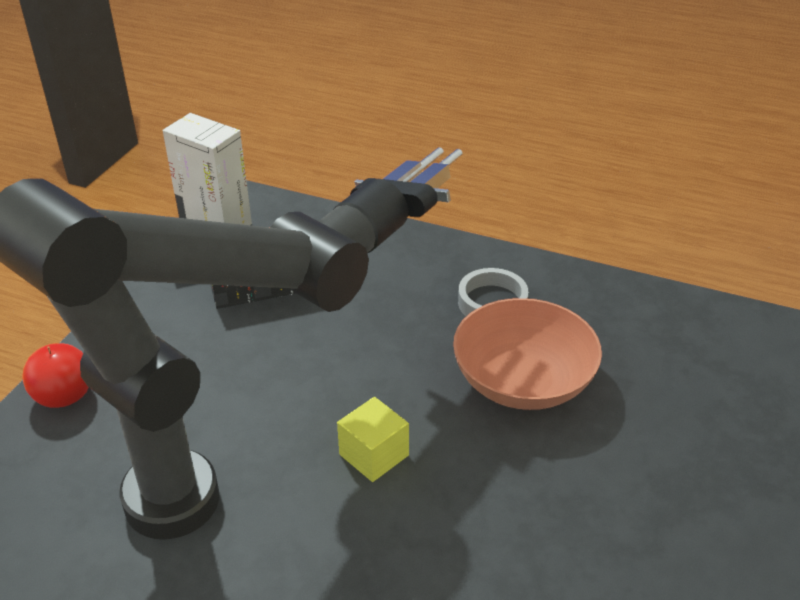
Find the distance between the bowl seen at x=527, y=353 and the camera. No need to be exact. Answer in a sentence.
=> I'd say 1.2 m.
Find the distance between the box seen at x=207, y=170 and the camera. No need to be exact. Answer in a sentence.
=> I'd say 1.3 m.
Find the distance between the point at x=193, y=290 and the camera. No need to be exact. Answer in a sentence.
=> I'd say 1.3 m.
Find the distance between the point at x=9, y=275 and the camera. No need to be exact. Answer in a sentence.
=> I'd say 2.5 m.
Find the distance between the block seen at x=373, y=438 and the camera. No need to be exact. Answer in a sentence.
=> I'd say 1.0 m.
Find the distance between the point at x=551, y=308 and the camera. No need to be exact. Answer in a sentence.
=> I'd say 1.2 m.
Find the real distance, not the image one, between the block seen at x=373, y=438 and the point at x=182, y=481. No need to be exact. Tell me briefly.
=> Best guess: 0.2 m.
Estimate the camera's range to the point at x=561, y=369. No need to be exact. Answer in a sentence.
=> It's 1.2 m away.
